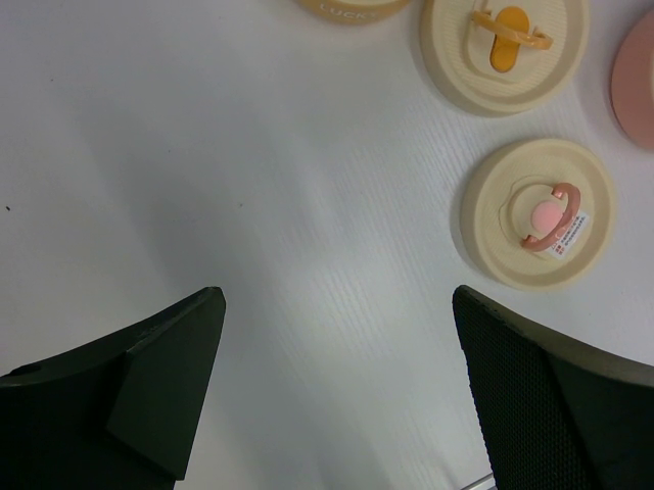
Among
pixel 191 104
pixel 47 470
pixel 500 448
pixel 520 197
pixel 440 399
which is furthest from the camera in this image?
pixel 440 399

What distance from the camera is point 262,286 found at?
0.952 feet

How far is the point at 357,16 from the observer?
25.6 centimetres

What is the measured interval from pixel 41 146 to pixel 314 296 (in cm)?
20.8

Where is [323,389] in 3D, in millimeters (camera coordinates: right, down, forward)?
(-7, 112, 309)

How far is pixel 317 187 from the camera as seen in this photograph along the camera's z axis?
0.28 m

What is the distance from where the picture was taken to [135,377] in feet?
0.28

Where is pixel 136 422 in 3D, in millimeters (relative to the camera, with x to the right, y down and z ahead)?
(-43, 39, 88)

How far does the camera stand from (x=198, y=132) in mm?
269

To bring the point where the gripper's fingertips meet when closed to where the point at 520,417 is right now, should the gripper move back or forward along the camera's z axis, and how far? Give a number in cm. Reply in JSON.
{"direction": "back", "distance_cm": 5.5}

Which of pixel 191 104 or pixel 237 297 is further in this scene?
pixel 237 297

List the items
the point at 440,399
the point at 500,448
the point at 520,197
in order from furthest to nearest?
the point at 440,399 > the point at 520,197 > the point at 500,448

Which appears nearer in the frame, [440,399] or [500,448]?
[500,448]

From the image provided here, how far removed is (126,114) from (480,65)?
240mm

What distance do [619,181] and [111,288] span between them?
39.4cm

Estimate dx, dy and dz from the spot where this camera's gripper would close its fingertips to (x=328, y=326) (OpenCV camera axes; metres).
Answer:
(-0.004, 0.042, 0.152)

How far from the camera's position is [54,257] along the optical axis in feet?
0.88

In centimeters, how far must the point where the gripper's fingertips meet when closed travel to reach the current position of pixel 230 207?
15.5

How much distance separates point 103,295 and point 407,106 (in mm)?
252

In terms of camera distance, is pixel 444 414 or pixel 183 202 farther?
pixel 444 414

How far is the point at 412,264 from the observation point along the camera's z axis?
30.3 centimetres

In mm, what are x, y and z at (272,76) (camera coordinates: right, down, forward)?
(-41, -115, 269)

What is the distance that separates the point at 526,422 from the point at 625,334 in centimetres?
32.4

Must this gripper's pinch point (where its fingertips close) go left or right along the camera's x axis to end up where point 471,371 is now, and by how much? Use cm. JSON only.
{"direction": "right", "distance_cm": 4.5}

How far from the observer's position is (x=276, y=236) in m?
0.29

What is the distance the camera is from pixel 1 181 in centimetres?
25.8

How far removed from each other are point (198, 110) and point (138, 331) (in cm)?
20.5
